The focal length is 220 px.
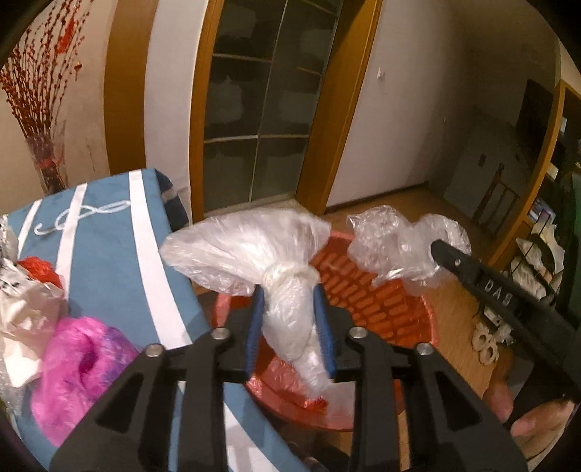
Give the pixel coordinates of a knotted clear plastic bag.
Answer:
(250, 250)

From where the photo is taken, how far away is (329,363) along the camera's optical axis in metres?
0.07

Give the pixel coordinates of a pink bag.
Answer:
(76,366)

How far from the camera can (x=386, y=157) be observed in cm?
194.4

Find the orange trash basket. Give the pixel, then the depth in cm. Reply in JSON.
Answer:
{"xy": [377, 293], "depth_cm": 35.3}

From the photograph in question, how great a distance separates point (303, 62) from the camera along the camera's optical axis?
1.14 m

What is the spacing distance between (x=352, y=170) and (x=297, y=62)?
961 mm

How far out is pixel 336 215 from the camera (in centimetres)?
187.4

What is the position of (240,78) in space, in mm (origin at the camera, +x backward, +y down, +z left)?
(-1017, -904, 274)

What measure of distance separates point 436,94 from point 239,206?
260.3cm

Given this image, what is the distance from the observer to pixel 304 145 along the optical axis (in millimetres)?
1643

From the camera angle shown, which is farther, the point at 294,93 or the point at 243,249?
the point at 294,93

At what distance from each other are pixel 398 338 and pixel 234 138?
133.9 centimetres

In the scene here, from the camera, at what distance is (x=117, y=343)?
9.8 centimetres

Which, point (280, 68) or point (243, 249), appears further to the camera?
point (280, 68)

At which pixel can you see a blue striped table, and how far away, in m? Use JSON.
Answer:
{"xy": [105, 254], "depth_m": 0.213}

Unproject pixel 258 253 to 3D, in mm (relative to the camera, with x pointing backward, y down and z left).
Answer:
(-132, 9, 18)

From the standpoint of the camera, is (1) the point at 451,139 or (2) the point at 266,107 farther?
(1) the point at 451,139

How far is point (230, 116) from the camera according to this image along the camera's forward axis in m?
1.15

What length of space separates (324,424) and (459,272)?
16.5 centimetres

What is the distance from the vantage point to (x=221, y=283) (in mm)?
125
